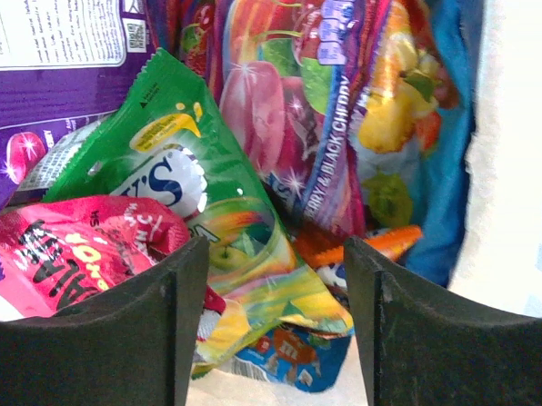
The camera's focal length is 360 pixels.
Input: I need to know: is the spot at (235, 24) over 6.2 centimetres from the camera? (yes/no)
Output: Yes
Input: I need to know: is the spot at (443, 54) over 7.3 centimetres from the camera? (yes/no)
Output: Yes
Input: I need to know: is the spot at (80, 34) over 4.9 centimetres from the camera? (yes/no)
Output: Yes
Input: I need to know: is the spot at (271, 127) over 10 centimetres from the camera? (yes/no)
Output: Yes
